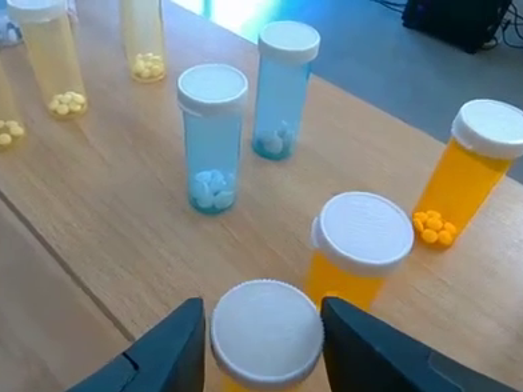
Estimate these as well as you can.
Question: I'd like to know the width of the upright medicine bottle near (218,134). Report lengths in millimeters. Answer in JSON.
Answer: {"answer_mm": 22}

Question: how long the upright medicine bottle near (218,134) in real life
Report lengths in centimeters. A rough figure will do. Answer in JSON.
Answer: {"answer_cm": 7}

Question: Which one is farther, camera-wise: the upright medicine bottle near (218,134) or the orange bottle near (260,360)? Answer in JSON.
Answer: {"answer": "upright medicine bottle"}

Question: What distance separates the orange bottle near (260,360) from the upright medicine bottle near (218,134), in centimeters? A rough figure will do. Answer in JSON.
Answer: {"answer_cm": 10}

